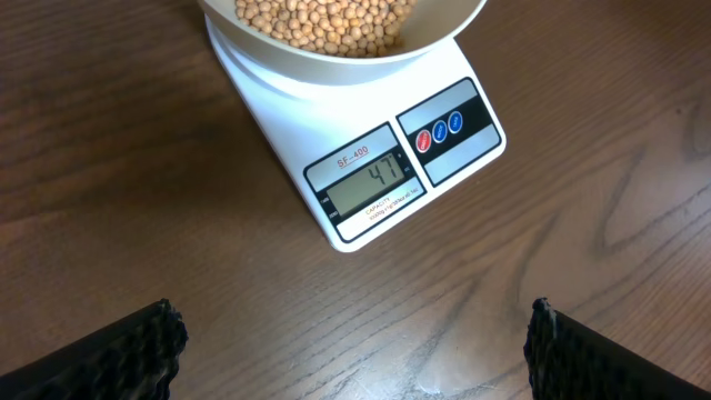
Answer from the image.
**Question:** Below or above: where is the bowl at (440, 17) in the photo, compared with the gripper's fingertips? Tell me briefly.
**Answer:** The bowl at (440, 17) appears above the gripper's fingertips in the photo.

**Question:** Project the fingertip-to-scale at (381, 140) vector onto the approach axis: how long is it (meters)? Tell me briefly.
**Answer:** 0.161 meters along the approach axis.

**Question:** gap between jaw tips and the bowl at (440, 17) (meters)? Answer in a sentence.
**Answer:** It's 0.164 meters.

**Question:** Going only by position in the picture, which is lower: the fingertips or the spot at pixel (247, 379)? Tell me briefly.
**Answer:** The spot at pixel (247, 379) is lower in the picture.

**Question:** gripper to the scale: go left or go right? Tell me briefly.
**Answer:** Right, no doubt.

